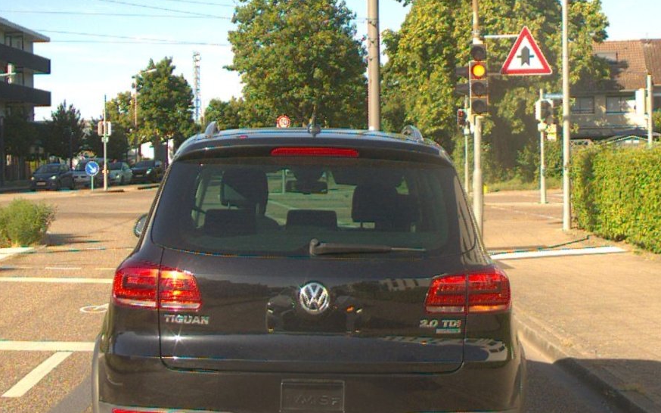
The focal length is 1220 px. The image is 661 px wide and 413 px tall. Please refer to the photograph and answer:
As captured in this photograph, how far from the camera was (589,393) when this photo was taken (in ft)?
27.9

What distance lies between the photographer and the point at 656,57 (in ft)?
245

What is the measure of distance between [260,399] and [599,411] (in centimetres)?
360

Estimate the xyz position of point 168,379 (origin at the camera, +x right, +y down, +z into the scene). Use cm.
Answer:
(-62, 63, 471)

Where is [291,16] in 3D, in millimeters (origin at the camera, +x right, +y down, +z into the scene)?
(-2112, -9863, 66191)

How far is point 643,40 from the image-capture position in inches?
3014

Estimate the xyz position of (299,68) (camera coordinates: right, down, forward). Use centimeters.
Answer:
(-170, -727, 6709)

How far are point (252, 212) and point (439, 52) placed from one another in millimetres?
44981

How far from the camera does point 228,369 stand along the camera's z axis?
4.62 meters

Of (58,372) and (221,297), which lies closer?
(221,297)

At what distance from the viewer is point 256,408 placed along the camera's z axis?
4645mm

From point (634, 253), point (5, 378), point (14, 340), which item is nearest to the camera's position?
point (5, 378)

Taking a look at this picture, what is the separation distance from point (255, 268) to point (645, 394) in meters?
3.95

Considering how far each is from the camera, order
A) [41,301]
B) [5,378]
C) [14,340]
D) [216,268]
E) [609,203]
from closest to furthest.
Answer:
[216,268]
[5,378]
[14,340]
[41,301]
[609,203]

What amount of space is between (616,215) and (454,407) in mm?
16450

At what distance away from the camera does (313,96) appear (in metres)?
68.5

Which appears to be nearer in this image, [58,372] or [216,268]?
[216,268]

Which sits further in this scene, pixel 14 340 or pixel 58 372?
pixel 14 340

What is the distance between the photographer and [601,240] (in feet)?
69.0

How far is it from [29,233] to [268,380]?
696 inches

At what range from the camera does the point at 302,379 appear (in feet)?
15.3

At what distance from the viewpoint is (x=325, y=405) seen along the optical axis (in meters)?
4.91

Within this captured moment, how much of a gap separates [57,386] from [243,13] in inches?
2399
